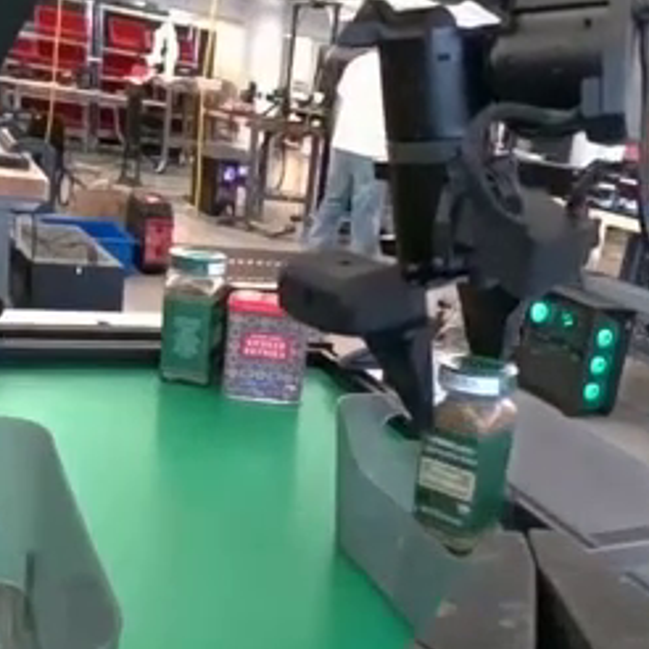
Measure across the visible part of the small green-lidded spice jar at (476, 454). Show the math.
Actual span ≈ 5.3 cm
Endpoints: (419, 447), (508, 458)
Apparent span = √((508 - 419)² + (458 - 447)²) = 90 px
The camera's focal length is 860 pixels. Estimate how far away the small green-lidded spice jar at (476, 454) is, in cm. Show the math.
Distance = focal length × actual span / apparent span = 860 × 5.3 / 90 = 50.6 cm
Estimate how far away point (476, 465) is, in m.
0.49
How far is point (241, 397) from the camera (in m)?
0.72
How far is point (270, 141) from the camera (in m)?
4.49
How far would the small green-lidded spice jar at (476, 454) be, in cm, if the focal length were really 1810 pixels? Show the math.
Distance = focal length × actual span / apparent span = 1810 × 5.3 / 90 = 106.6 cm
